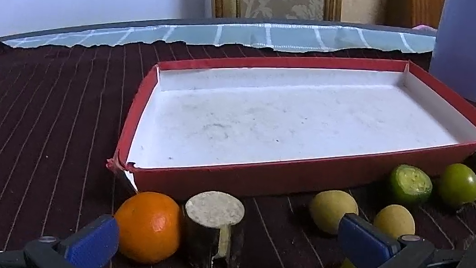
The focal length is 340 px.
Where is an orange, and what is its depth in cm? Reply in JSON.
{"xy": [149, 227], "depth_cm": 17.5}
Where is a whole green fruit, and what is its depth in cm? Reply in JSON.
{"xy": [460, 184], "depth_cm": 20.3}
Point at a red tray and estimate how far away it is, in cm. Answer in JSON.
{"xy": [279, 176], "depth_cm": 21.8}
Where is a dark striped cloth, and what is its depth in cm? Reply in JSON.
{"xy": [5, 142], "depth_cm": 29.5}
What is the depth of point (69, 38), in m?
0.64
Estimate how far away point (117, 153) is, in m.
0.22
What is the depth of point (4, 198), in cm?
22.6
